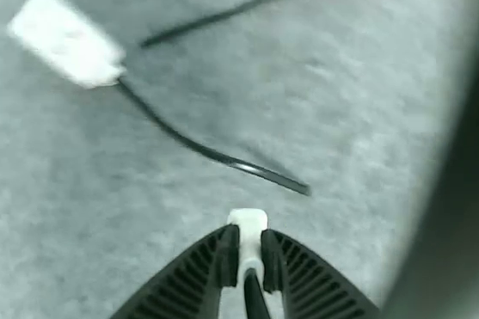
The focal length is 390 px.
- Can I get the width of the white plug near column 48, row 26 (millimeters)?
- 33 mm
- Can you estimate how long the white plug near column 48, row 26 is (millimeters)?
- 66 mm
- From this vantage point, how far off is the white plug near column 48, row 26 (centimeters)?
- 21.4 cm
